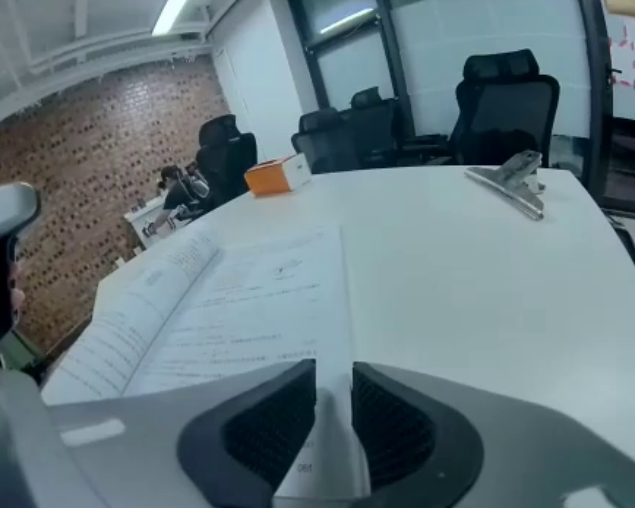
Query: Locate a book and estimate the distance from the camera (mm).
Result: (233, 286), 230 mm
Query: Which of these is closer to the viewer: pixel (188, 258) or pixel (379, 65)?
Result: Pixel (188, 258) is the nearer one.
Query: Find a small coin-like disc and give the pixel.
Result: I can't tell, because I don't see any small coin-like disc.
